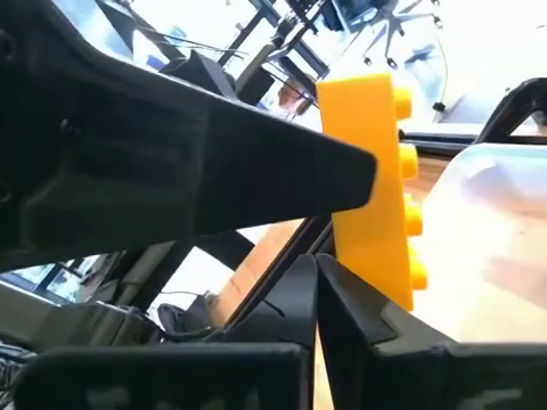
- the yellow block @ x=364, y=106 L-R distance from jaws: right: 1.0 centimetres
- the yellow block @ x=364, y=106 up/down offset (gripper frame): up: 4.6 centimetres
